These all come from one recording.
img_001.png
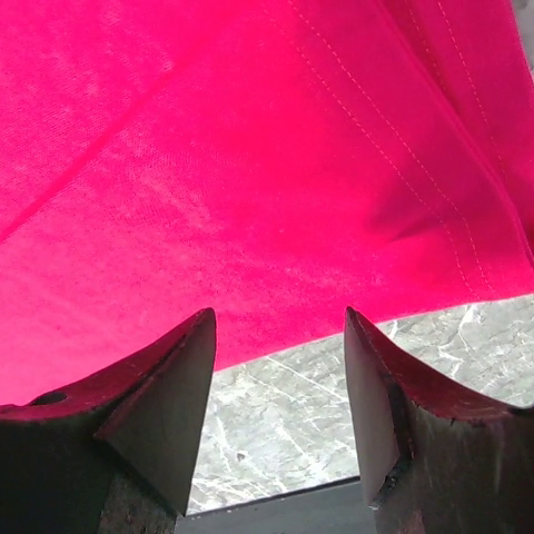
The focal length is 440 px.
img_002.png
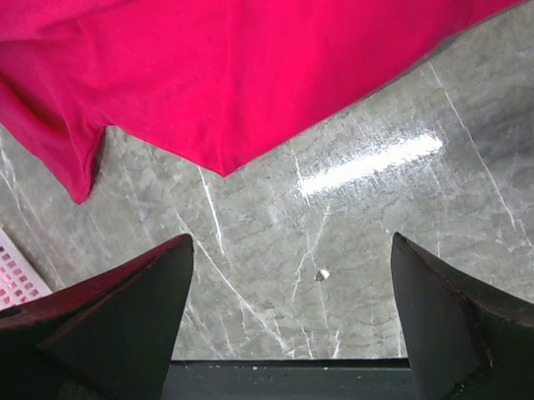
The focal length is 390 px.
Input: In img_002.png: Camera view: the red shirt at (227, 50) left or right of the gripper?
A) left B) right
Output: A) left
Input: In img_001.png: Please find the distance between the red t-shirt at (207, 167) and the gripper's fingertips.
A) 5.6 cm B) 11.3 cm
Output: A) 5.6 cm
